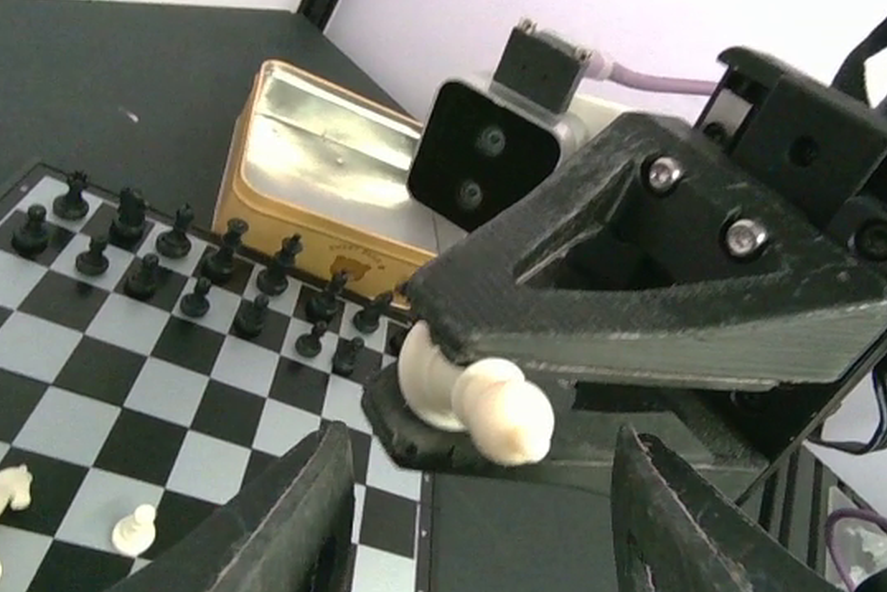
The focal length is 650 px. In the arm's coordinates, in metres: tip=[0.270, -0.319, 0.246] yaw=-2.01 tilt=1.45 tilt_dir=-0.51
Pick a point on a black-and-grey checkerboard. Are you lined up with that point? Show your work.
Black-and-grey checkerboard: pixel (127, 401)
Going straight down, the gripper lands at: (483, 469)
Error right in the image ≈ -0.071 m
Error up in the image ≈ 0.148 m
Image right, in the arm's axes = (cos(yaw), sin(yaw)) = (cos(-2.01), sin(-2.01)) = (-0.425, -0.905)
Image up, in the arm's axes = (-sin(yaw), cos(yaw)) = (0.905, -0.425)
Move = error right × image right + error up × image up = -0.071 × (-0.425, -0.905) + 0.148 × (0.905, -0.425) = (0.164, 0.001) m
New position = tip + move = (0.270, -0.319) + (0.164, 0.001) = (0.434, -0.318) m
Distance to move = √(0.164² + 0.001²) = 0.164 m
Lined up (within 0.02 m)? 0.164 ≥ 0.02, so no
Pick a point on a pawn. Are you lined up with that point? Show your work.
Pawn: pixel (91, 261)
Going straight down, the gripper lands at: (483, 469)
Error right in the image ≈ -0.123 m
Error up in the image ≈ 0.212 m
Image right, in the arm's axes = (cos(yaw), sin(yaw)) = (cos(-2.01), sin(-2.01)) = (-0.425, -0.905)
Image up, in the arm's axes = (-sin(yaw), cos(yaw)) = (0.905, -0.425)
Move = error right × image right + error up × image up = -0.123 × (-0.425, -0.905) + 0.212 × (0.905, -0.425) = (0.244, 0.021) m
New position = tip + move = (0.270, -0.319) + (0.244, 0.021) = (0.514, -0.298) m
Distance to move = √(0.244² + 0.021²) = 0.245 m
Lined up (within 0.02 m)? 0.245 ≥ 0.02, so no
